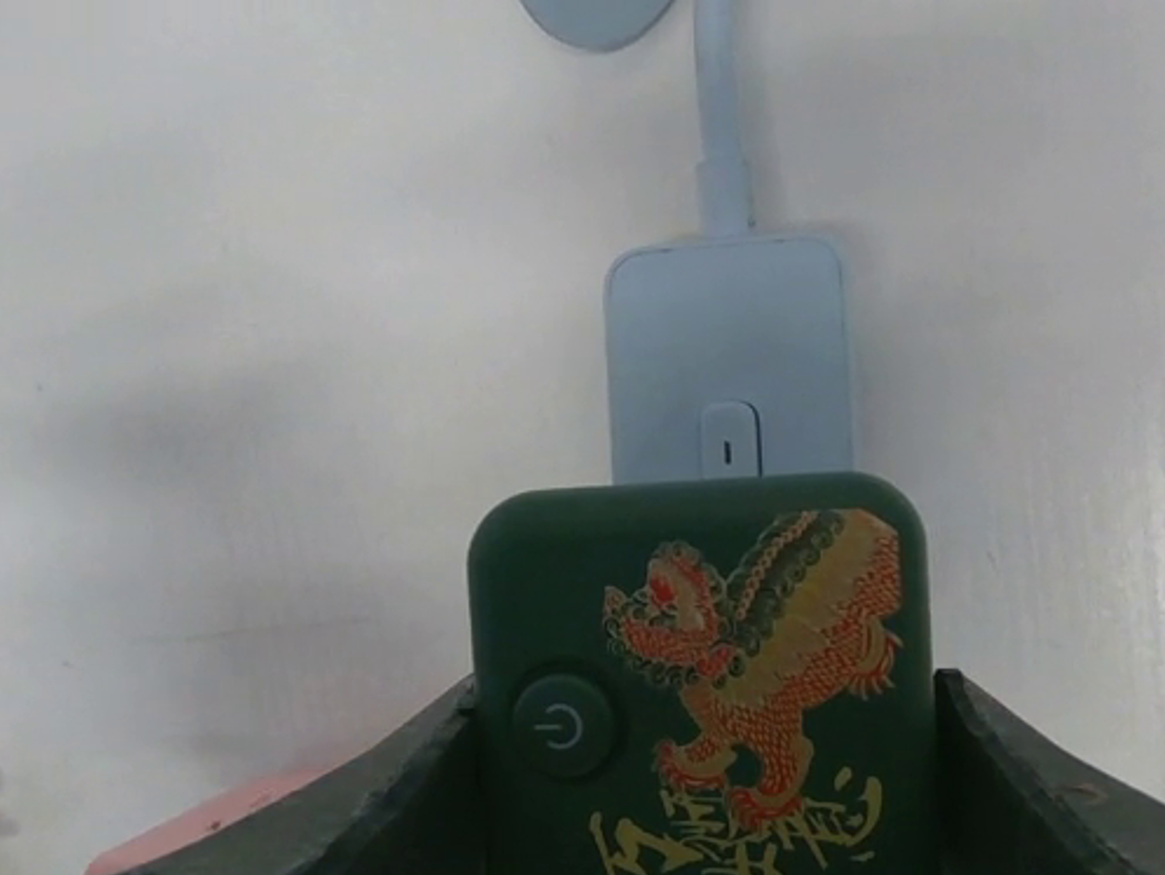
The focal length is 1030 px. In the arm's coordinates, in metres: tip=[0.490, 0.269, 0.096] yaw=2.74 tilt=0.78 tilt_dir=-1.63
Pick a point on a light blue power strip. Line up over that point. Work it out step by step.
Light blue power strip: pixel (723, 303)
Where the gripper would land: (717, 679)
Offset right in the picture ≈ -0.015 m
Offset up in the picture ≈ 0.058 m
Picture right, in the arm's axes = (cos(yaw), sin(yaw)) = (cos(2.74), sin(2.74)) = (-0.920, 0.391)
Picture up, in the arm's axes = (-sin(yaw), cos(yaw)) = (-0.391, -0.920)
Move = offset right * picture right + offset up * picture up = -0.015 * (-0.920, 0.391) + 0.058 * (-0.391, -0.920) = (-0.009, -0.059) m
New position = tip + move = (0.490, 0.269) + (-0.009, -0.059) = (0.481, 0.210) m
Length of the move = sqrt((-0.009)^2 + (-0.059)^2) = 0.060 m
Already lined up (within 0.02 m)? 0.060 >= 0.02, so no
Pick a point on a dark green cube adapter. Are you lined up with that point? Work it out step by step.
Dark green cube adapter: pixel (702, 655)
Where the gripper would land: (717, 679)
Offset right in the picture ≈ 0.007 m
Offset up in the picture ≈ 0.011 m
Picture right, in the arm's axes = (cos(yaw), sin(yaw)) = (cos(2.74), sin(2.74)) = (-0.920, 0.391)
Picture up, in the arm's axes = (-sin(yaw), cos(yaw)) = (-0.391, -0.920)
Move = offset right * picture right + offset up * picture up = 0.007 * (-0.920, 0.391) + 0.011 * (-0.391, -0.920) = (-0.011, -0.007) m
New position = tip + move = (0.490, 0.269) + (-0.011, -0.007) = (0.479, 0.262) m
Length of the move = sqrt((-0.011)^2 + (-0.007)^2) = 0.013 m
Lined up (within 0.02 m)? 0.013 < 0.02, so yes
